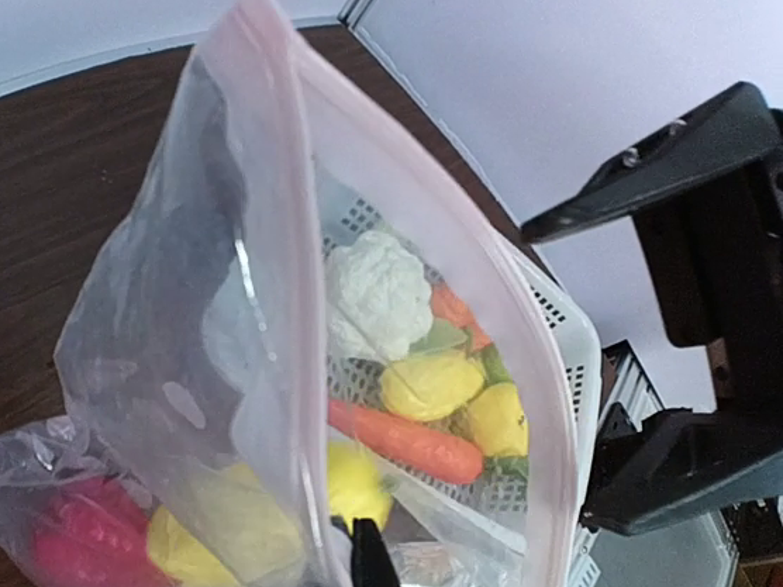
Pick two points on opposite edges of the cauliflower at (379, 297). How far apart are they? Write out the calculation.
Actual size ≈ 11.3 cm
Edges: (377, 231), (381, 362)
Size in the image = √((381 − 377)² + (362 − 231)²) = 131 px
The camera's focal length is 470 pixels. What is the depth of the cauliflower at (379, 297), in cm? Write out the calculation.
Depth = focal length × actual size ÷ size in the image = 470 × 11.3 ÷ 131 = 40.5 cm
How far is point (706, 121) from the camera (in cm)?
8.5
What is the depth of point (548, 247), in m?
0.69
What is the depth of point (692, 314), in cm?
12.9
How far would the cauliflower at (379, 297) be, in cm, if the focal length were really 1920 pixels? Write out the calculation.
Depth = focal length × actual size ÷ size in the image = 1920 × 11.3 ÷ 131 = 165.6 cm
